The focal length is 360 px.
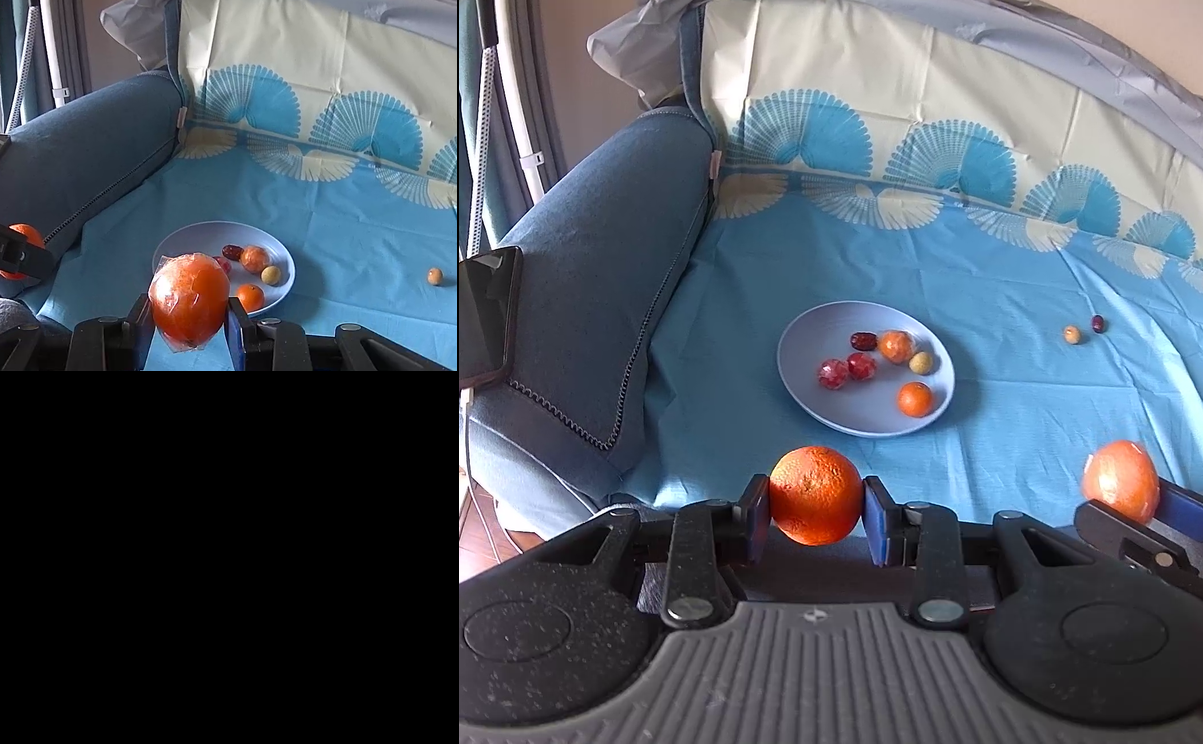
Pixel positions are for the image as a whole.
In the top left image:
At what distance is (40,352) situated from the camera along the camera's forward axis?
0.243 ft

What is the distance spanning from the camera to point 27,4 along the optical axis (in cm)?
78.9

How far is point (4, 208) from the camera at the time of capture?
16.04 inches

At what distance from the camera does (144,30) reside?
88.0 cm

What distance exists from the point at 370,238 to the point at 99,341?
58.4cm

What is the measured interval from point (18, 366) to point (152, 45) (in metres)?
0.955

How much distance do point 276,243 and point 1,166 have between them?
1.367 feet

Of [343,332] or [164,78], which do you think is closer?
[343,332]

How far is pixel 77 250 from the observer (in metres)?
0.510

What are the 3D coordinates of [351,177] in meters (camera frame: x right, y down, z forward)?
(0.270, -0.021, 0.766)

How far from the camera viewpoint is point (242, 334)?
0.322 ft

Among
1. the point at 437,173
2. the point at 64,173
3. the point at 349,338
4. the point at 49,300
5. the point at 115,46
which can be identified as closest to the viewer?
the point at 349,338

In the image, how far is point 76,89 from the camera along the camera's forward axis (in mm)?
1157

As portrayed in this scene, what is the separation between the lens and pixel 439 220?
0.639 metres

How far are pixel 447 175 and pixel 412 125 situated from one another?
150 millimetres

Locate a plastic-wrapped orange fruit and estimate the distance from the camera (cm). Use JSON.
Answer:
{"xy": [190, 304], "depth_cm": 12.3}

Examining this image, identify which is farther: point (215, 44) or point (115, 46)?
point (115, 46)

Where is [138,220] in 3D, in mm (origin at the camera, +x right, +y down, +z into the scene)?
(-153, 59, 601)
